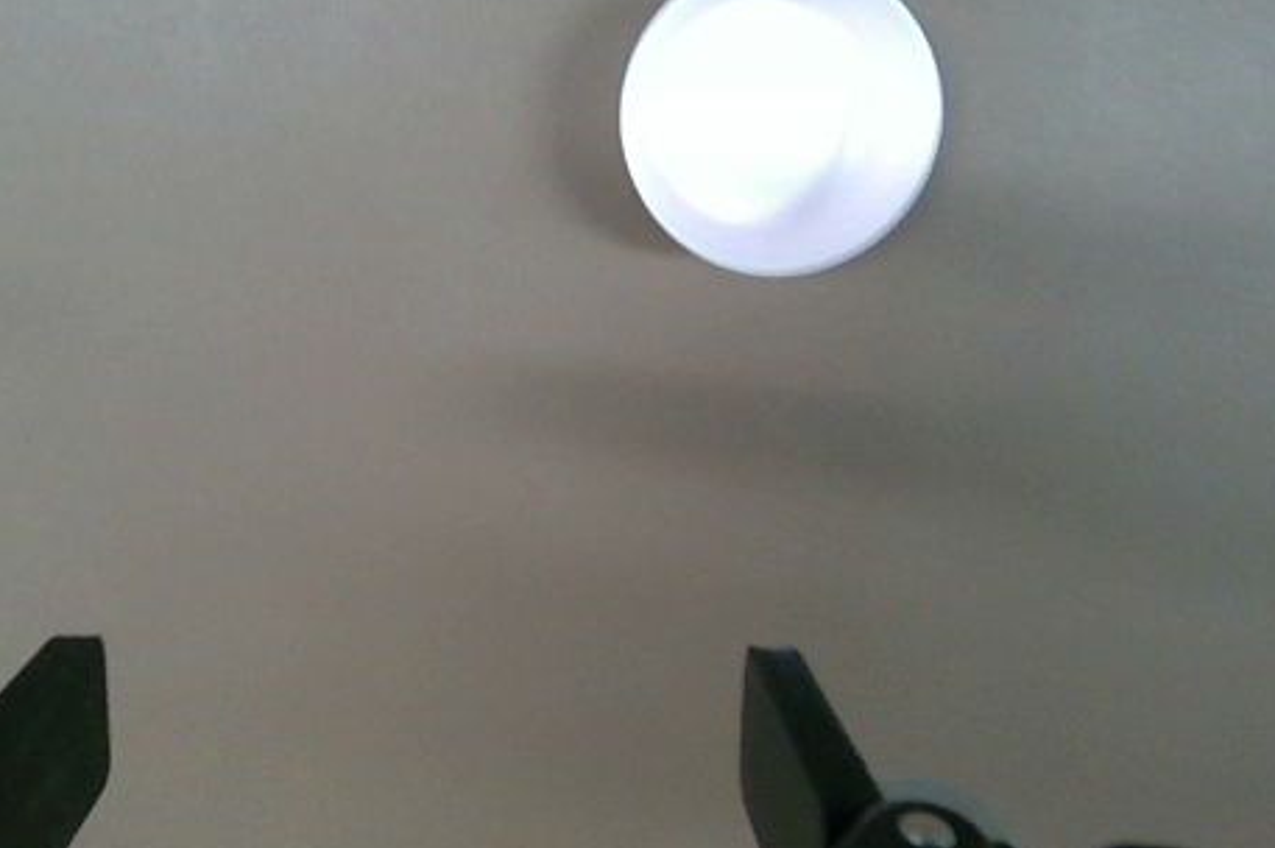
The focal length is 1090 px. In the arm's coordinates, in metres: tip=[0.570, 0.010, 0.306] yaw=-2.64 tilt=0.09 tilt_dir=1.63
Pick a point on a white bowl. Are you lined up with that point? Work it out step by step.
White bowl: at (779, 90)
Spot straight below the gripper: (497, 323)
Offset right in the image ≈ 0.116 m
Offset up in the image ≈ 0.097 m
Image right, in the arm's axes = (cos(yaw), sin(yaw)) = (cos(-2.64), sin(-2.64)) = (-0.877, -0.481)
Image up, in the arm's axes = (-sin(yaw), cos(yaw)) = (0.481, -0.877)
Move = offset right * image right + offset up * image up = 0.116 * (-0.877, -0.481) + 0.097 * (0.481, -0.877) = (-0.055, -0.141) m
New position = tip + move = (0.570, 0.010) + (-0.055, -0.141) = (0.515, -0.131) m
Distance to move = sqrt((-0.055)^2 + (-0.141)^2) = 0.151 m
Lined up (within 0.02 m)? 0.151 >= 0.02, so no
